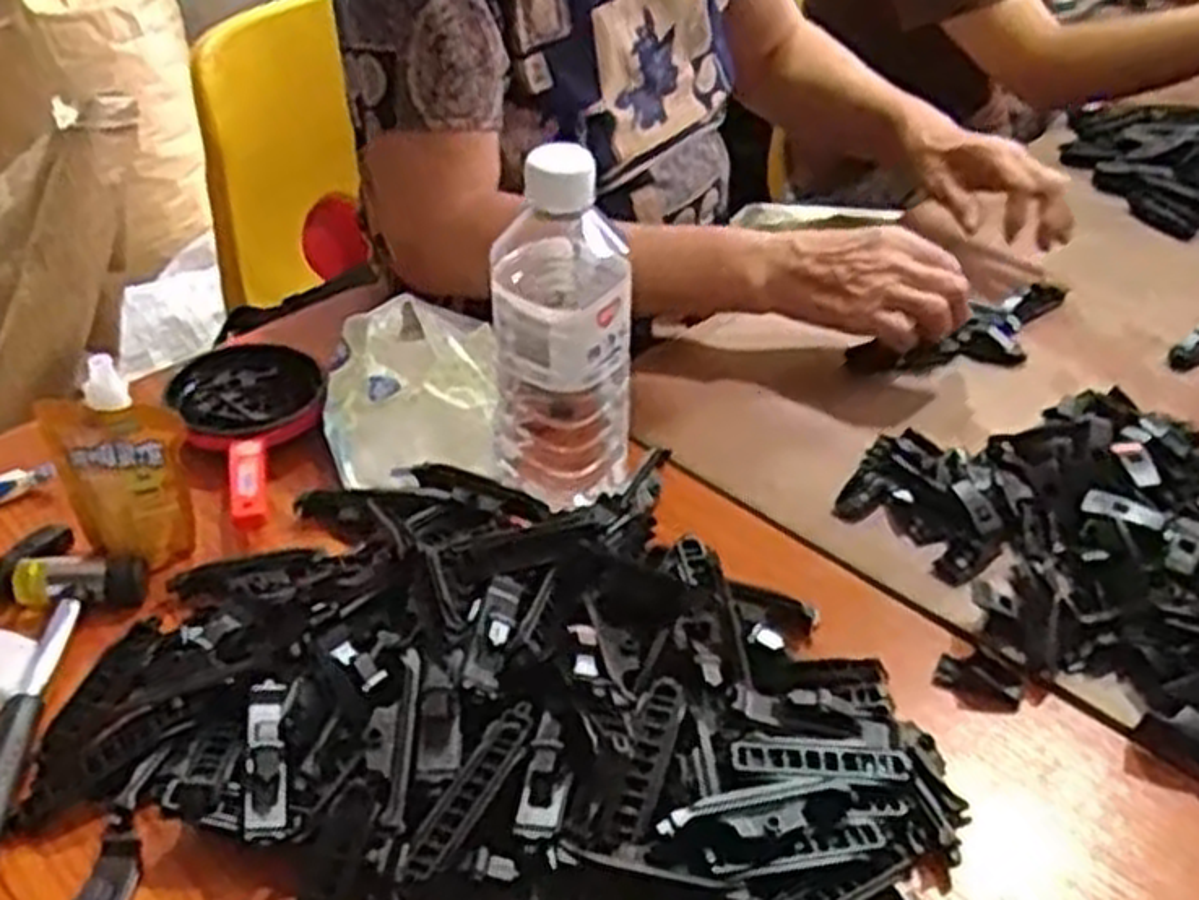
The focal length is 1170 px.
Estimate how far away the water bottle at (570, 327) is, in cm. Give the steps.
Opposite edges: (561, 142), (561, 510)
True size ≈ 18.7 cm
Size in pixels = 510 - 142 = 368 px
Distance from the camera = focal length * true size / size in pixels = 1170 * 18.7 / 368 = 59.5 cm
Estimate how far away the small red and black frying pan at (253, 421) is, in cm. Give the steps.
Opposite edges: (179, 370), (265, 521)
True size ≈ 10.1 cm
Size in pixels = sqrt((265 - 179)^2 + (521 - 370)^2) = 174 px
Distance from the camera = focal length * true size / size in pixels = 1170 * 10.1 / 174 = 67.9 cm
